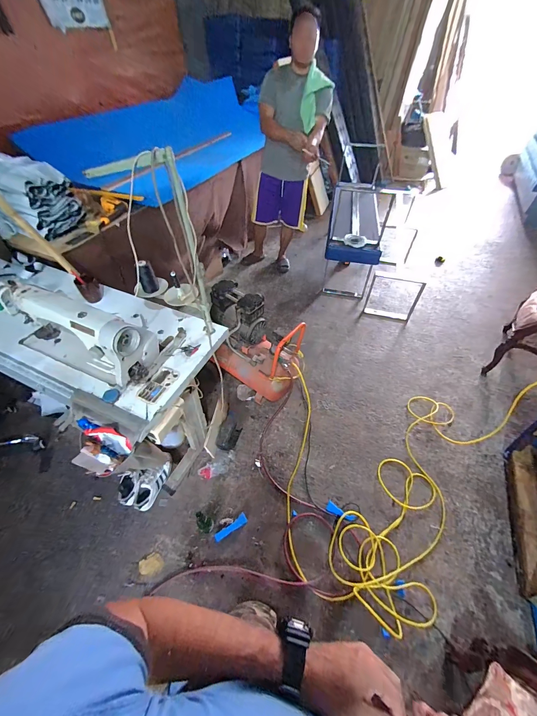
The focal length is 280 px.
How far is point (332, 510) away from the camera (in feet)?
4.522

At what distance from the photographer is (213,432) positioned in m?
1.563

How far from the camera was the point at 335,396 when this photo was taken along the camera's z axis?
184.5cm

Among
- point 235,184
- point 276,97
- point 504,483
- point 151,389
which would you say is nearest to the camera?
point 151,389

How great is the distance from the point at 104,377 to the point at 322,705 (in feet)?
3.330

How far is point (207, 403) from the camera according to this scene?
184.9 centimetres

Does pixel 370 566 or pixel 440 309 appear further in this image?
pixel 440 309

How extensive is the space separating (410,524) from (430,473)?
0.979 ft

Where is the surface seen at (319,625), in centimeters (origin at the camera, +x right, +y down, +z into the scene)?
(20.0, 105.5, 111.9)

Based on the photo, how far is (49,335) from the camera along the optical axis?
1.130m

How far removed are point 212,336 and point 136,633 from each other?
2.999 feet

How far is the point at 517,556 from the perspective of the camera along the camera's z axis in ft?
4.222

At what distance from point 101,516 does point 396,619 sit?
1361 millimetres

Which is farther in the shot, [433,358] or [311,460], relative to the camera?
[433,358]

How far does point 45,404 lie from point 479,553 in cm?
234.3

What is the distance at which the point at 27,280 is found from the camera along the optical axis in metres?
1.340

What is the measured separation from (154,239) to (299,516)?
1.803m

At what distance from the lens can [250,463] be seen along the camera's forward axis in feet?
5.029

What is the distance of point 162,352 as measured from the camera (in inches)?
42.06

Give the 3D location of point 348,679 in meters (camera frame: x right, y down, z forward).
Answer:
(0.095, 0.383, 0.339)

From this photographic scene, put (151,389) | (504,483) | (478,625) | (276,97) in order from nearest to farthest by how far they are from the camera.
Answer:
(151,389), (478,625), (504,483), (276,97)

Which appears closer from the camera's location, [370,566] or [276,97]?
[370,566]

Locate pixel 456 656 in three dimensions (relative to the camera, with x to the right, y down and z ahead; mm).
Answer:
(704, 1120, 1065)
